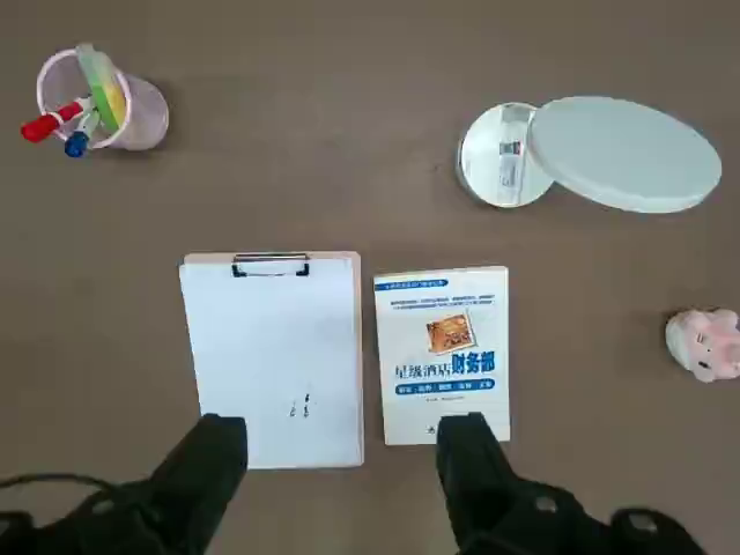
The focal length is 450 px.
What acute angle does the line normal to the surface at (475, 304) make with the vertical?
2°
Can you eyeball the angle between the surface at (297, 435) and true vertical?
89°
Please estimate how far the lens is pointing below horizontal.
77°
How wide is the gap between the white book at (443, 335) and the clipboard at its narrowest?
20 mm
